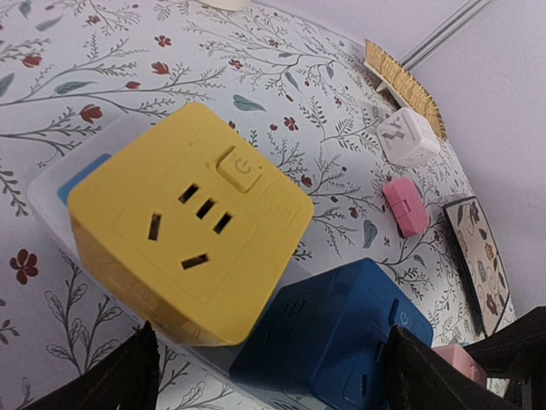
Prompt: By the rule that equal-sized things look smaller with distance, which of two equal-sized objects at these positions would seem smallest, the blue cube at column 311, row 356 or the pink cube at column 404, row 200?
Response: the pink cube

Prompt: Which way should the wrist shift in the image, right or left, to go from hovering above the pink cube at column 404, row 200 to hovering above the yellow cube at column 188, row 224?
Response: left

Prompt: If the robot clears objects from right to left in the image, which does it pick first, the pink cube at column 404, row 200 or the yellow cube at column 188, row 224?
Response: the pink cube

